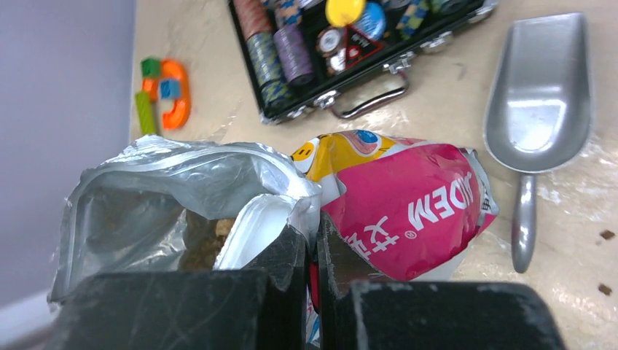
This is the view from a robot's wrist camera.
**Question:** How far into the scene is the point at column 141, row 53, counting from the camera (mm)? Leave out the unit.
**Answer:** 630

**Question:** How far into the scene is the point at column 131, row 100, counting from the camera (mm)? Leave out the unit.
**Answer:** 697

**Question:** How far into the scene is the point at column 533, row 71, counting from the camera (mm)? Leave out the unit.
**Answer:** 288

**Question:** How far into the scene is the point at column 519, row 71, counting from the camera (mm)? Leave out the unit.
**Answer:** 291

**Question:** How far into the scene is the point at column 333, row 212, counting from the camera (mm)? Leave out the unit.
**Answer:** 144

